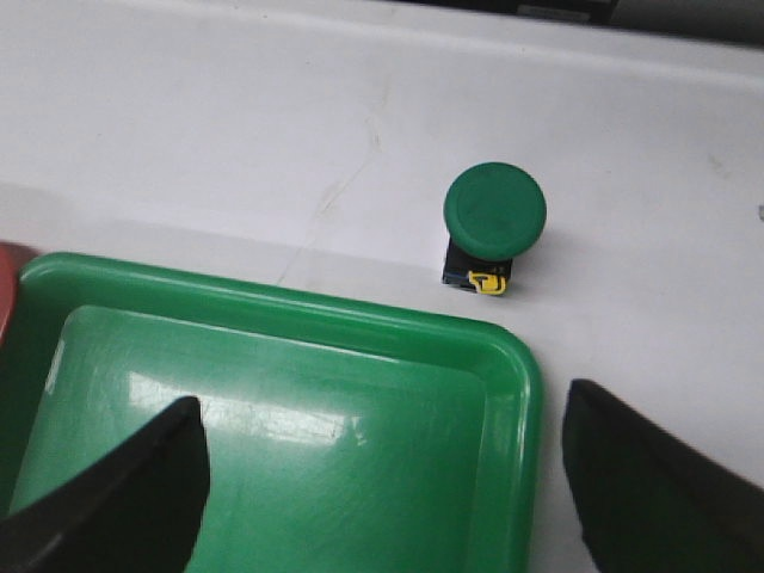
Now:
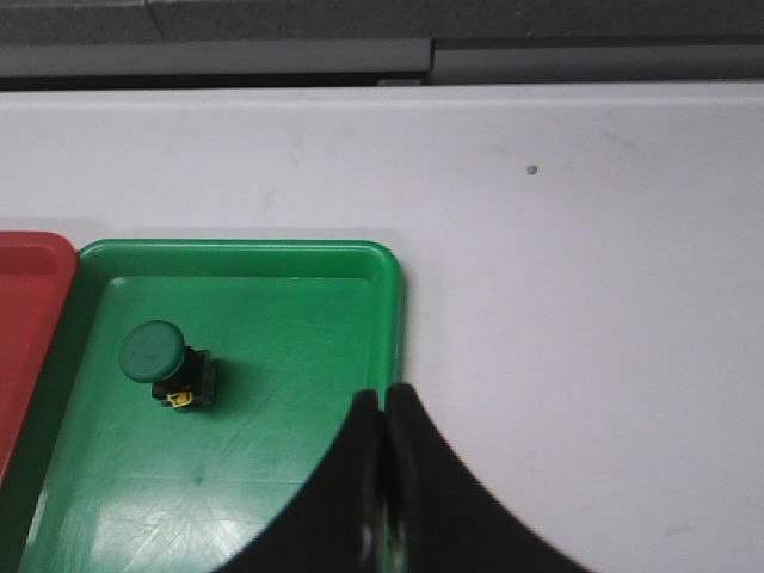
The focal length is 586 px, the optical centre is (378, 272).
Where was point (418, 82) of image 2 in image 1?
[586, 19]
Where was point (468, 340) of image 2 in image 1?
hidden
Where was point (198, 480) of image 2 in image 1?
out of view
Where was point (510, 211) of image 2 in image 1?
[719, 282]
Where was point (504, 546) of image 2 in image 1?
on the gripper
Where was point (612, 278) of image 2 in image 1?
out of view
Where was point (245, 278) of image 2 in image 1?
[281, 338]
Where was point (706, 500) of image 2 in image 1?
out of view
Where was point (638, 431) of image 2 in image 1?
out of view
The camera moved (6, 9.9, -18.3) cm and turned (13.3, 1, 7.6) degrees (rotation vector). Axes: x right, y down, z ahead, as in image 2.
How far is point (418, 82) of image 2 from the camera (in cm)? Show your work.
Match in image 1: (586, 19)
Lens distortion: small
With the camera's turn undone = (586, 19) rotated by (-13.3, -1, -7.6) degrees = (536, 147)
Shift in x = 536 − 418 = 118 px
Pixels from centre = 536 − 378 = 158 px
Depth = (focal length × move right − pixels from centre × move ahead) ÷ shift = (586 × 6 − 158 × (-18.3)) ÷ 118 = (3516 − (-2891.4)) ÷ 118 = 6407.4 ÷ 118 = 54.3 cm
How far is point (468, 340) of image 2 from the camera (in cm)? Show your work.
Match in image 1: hidden, so can't triangulate
Depth by eye ≈ 41.9 cm
